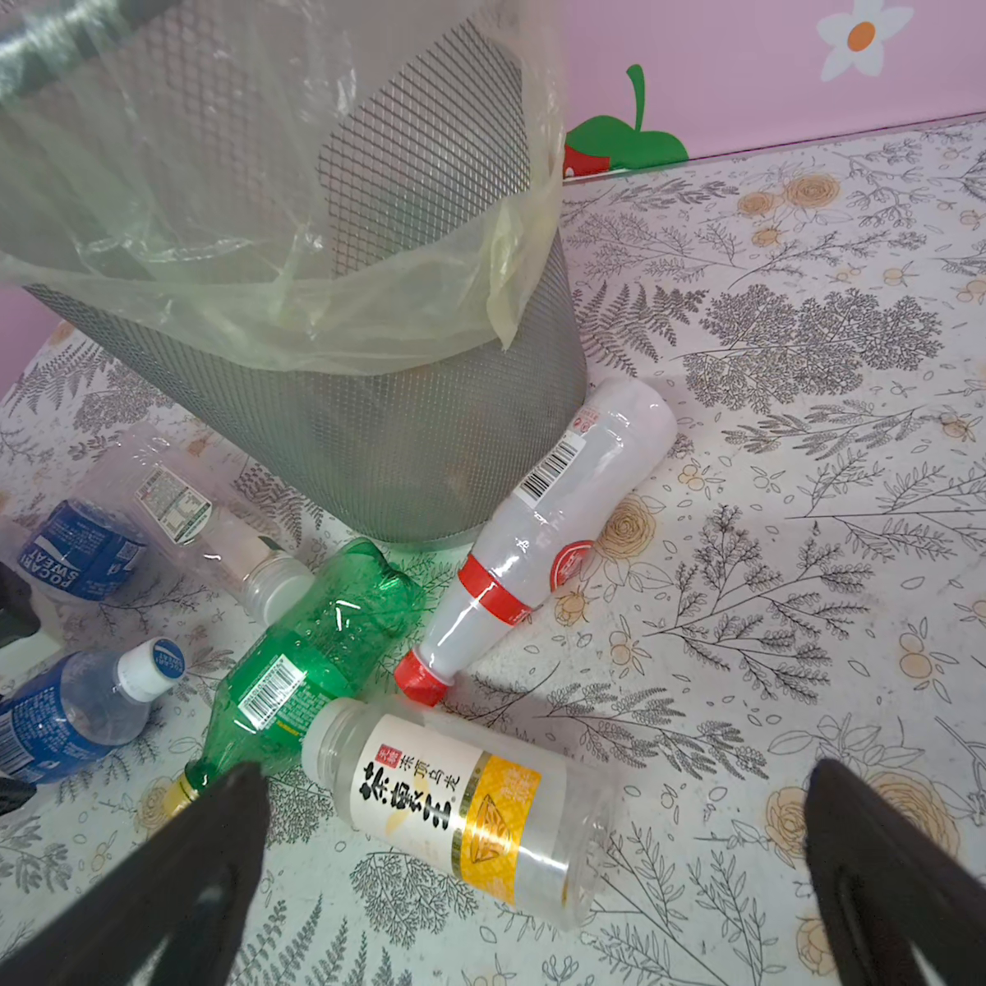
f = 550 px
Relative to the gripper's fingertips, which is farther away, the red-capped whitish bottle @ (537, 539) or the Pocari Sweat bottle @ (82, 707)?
Pocari Sweat bottle
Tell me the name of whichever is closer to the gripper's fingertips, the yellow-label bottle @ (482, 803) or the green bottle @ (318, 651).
yellow-label bottle
